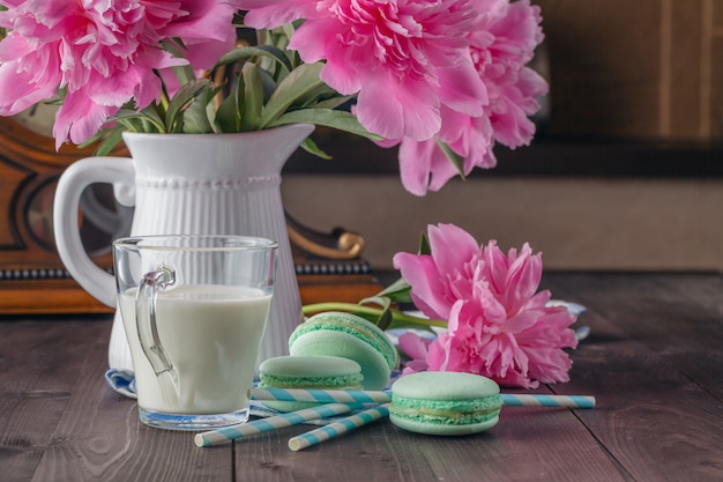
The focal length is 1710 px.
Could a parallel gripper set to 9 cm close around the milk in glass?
yes

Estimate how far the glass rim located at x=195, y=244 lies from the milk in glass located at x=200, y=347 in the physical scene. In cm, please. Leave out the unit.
5.9

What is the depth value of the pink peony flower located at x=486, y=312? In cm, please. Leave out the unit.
79.6

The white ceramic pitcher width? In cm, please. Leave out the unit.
11.5

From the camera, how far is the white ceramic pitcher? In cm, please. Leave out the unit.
82.8

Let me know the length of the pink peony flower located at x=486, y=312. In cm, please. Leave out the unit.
10.1

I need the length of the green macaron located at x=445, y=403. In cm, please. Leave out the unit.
4.7

